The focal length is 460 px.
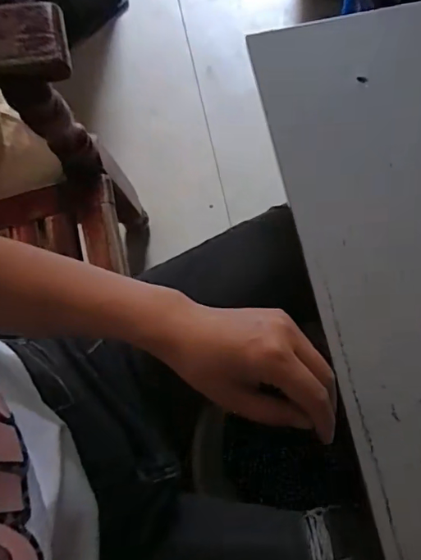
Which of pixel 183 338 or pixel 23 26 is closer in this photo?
pixel 183 338

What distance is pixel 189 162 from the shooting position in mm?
1082

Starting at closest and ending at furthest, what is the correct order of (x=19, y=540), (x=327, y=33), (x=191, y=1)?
1. (x=19, y=540)
2. (x=327, y=33)
3. (x=191, y=1)

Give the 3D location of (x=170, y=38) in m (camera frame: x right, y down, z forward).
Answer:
(-0.080, -0.623, 1.244)

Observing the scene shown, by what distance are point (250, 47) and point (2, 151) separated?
594mm

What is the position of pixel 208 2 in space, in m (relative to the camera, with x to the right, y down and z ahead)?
(0.016, -0.693, 1.187)

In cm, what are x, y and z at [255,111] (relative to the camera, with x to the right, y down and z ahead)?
(13.3, -42.2, 116.6)

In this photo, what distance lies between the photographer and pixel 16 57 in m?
0.508

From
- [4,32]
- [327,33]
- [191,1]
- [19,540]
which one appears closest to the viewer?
[19,540]

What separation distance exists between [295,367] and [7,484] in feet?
0.555

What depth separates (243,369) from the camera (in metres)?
0.286

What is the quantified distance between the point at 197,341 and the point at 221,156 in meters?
1.025

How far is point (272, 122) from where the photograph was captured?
0.430 meters

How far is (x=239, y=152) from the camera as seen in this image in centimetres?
123.2

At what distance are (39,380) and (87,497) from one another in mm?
114

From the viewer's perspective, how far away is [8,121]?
88.6 cm

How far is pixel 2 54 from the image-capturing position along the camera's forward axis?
1.677ft

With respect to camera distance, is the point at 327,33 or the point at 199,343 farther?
the point at 327,33

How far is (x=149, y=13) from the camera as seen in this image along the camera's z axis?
1255 mm

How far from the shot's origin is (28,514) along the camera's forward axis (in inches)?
10.83

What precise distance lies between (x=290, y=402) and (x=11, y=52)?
451 millimetres

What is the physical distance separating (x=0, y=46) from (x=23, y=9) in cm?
4.6
